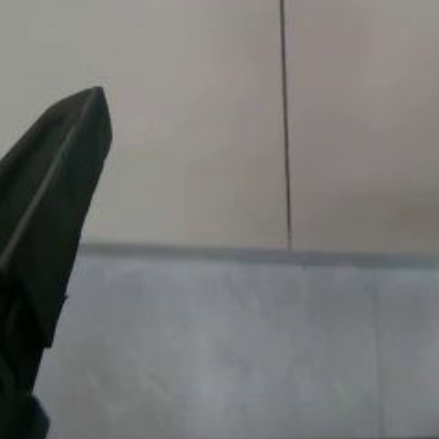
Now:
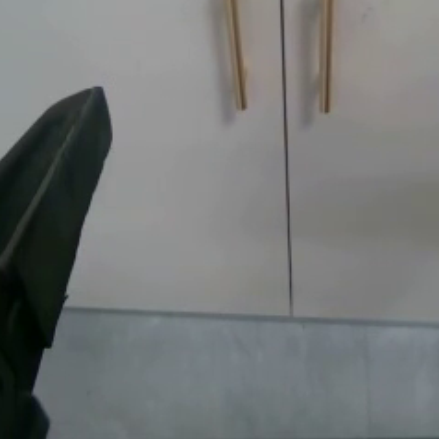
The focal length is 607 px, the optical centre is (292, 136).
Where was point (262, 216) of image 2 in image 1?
[255, 111]
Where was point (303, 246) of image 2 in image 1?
[303, 152]
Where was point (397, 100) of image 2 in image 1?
out of view
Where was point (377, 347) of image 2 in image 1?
[387, 290]
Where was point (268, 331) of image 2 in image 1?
[264, 274]
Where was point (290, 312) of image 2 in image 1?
[289, 246]
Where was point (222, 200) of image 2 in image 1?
[206, 87]
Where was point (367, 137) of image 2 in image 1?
out of view
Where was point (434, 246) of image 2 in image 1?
out of view
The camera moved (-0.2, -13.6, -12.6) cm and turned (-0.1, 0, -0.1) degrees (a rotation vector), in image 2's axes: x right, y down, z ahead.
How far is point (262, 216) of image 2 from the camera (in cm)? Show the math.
Same point in image 1: (255, 111)
Lens distortion: small
With the camera's turn undone = (255, 111) rotated by (0.1, 0, 0.1) degrees = (255, 110)
Disparity in y = 110 - 216 = -106 px
Pixels from centre = 110 - 136 = -26 px
Depth = (focal length · move down - pixels from centre · move ahead) / disparity = (607 · (-13.6) - (-26) · (-12.6)) / (-106) = (-8255.2 - 327.6) / (-106) = -8582.8 / (-106) = 81.0 cm
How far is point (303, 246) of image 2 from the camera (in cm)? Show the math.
Same point in image 1: (303, 152)
Lens distortion: small
With the camera's turn undone = (303, 152) rotated by (0.1, 0, 0.1) degrees = (303, 151)
Disparity in y = 151 - 246 = -95 px
Pixels from centre = 151 - 136 = 15 px
Depth = (focal length · move down - pixels from centre · move ahead) / disparity = (607 · (-13.6) - 15 · (-12.6)) / (-95) = (-8255.2 - (-189)) / (-95) = -8066.2 / (-95) = 84.9 cm
